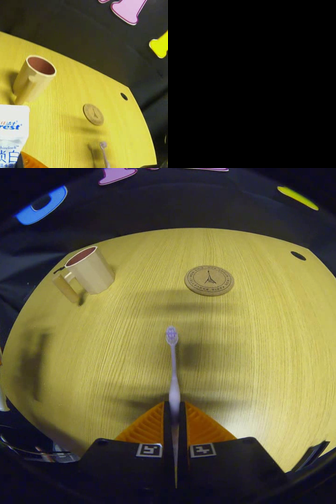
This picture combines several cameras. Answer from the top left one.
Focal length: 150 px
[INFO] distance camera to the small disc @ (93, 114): 0.493 metres
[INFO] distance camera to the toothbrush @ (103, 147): 0.367 metres
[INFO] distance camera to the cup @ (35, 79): 0.279 metres
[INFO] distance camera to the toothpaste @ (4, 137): 0.109 metres
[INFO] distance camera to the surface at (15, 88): 0.328 metres
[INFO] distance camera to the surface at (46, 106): 0.380 metres
